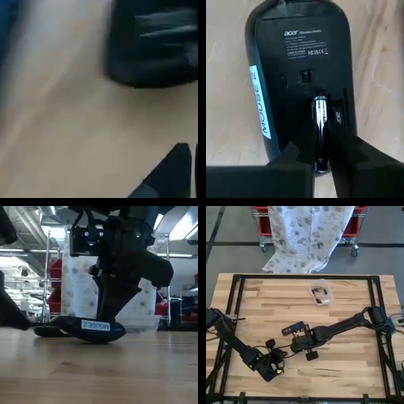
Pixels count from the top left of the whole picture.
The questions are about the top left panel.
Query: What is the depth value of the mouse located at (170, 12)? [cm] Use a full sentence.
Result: The mouse located at (170, 12) has a depth from the camera of 13.3 cm.
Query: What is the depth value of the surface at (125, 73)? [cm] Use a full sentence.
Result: The surface at (125, 73) has a depth from the camera of 12.8 cm.
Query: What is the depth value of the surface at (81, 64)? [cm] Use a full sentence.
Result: The surface at (81, 64) has a depth from the camera of 17.5 cm.
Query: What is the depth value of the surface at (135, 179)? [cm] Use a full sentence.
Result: The surface at (135, 179) has a depth from the camera of 12.9 cm.
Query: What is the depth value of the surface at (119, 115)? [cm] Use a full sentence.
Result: The surface at (119, 115) has a depth from the camera of 14.9 cm.
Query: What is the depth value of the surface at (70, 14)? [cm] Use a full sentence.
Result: The surface at (70, 14) has a depth from the camera of 20.1 cm.
